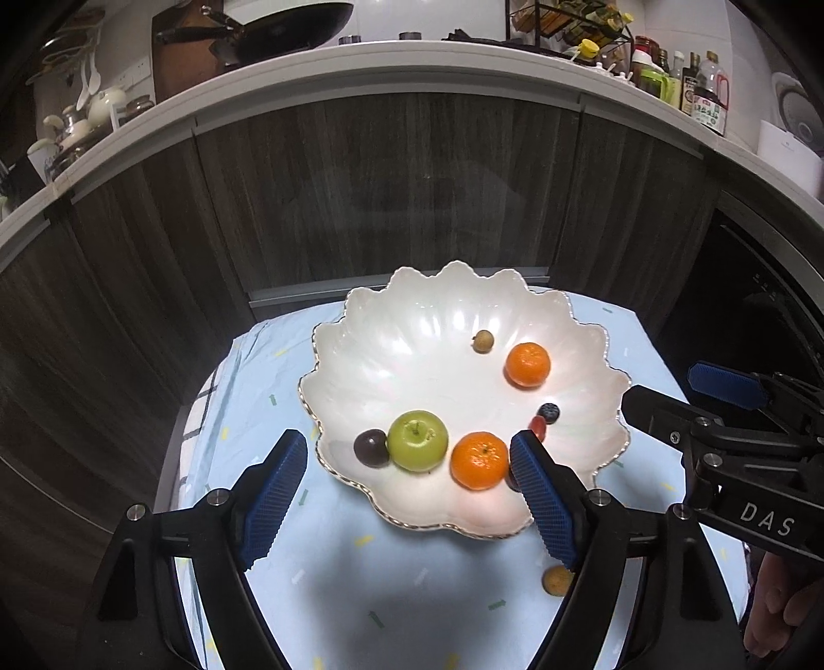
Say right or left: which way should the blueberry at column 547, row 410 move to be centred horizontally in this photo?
left
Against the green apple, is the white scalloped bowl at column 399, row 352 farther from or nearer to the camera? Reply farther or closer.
farther
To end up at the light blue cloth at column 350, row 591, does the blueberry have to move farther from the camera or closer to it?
closer
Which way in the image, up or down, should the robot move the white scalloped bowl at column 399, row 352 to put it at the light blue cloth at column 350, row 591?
down
